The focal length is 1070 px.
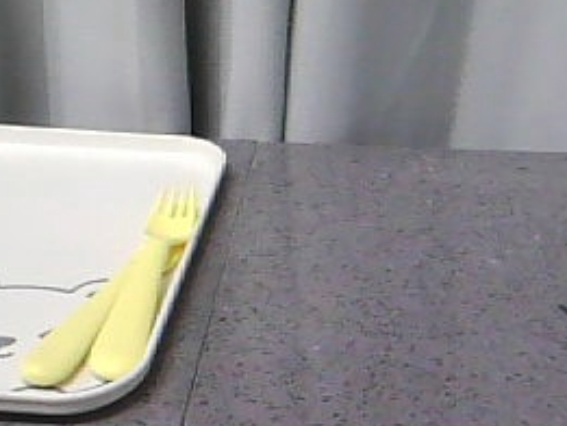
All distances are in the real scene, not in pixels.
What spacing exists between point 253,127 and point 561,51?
0.656ft

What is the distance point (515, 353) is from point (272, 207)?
0.592 ft

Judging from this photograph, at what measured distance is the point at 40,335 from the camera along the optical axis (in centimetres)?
47.8

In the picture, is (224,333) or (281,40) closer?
(224,333)

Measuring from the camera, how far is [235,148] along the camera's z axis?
0.68 m

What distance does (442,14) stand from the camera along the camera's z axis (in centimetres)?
67.3

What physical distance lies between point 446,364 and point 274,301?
0.09 m

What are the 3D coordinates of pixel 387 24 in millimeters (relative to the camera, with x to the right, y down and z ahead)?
(65, -117, 668)

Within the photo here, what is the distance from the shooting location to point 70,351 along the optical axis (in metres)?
0.46

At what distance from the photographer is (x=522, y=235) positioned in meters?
0.58

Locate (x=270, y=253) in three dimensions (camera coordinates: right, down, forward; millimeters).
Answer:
(-7, 21, 557)

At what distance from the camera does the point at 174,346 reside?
0.48 metres

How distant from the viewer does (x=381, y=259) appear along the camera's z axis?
552 mm

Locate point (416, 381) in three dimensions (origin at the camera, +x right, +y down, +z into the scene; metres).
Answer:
(0.057, 0.072, 0.456)

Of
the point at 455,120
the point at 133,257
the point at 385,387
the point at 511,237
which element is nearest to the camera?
the point at 385,387

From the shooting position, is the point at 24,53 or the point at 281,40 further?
the point at 24,53

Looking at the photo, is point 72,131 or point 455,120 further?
point 455,120

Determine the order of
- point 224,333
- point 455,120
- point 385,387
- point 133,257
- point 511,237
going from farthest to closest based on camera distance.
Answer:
point 455,120 > point 511,237 > point 133,257 > point 224,333 > point 385,387

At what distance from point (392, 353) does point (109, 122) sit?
0.30 metres

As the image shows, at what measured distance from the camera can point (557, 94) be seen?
2.223ft

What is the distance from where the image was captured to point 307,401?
1.453 feet

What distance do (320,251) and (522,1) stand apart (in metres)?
0.22

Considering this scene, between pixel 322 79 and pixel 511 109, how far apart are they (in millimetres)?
126
